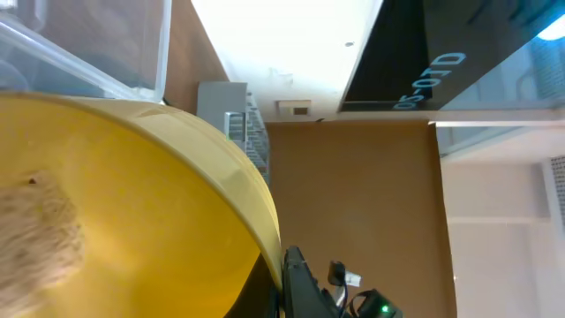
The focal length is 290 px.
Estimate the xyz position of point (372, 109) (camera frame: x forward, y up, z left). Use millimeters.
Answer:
(1066, 189, -335)

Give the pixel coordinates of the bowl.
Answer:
(131, 203)

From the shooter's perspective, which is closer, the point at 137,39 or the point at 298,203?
the point at 137,39

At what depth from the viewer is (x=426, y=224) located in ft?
3.532

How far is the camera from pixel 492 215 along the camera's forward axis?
1201 millimetres

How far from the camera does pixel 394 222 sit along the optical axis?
108.4cm

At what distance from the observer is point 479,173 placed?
1231 millimetres

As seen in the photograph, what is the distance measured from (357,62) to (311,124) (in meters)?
0.429

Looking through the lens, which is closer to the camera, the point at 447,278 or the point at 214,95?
the point at 214,95

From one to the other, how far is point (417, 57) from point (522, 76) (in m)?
0.367

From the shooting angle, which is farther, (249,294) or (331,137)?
(331,137)

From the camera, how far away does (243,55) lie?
29.51 inches

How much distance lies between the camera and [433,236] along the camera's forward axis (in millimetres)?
1067

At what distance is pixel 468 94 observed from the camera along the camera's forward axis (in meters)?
0.952

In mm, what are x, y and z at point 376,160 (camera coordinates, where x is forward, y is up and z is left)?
(1131, -2, -369)

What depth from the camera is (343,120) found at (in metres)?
1.171

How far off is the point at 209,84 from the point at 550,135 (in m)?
1.147

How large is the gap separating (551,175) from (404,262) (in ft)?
2.479
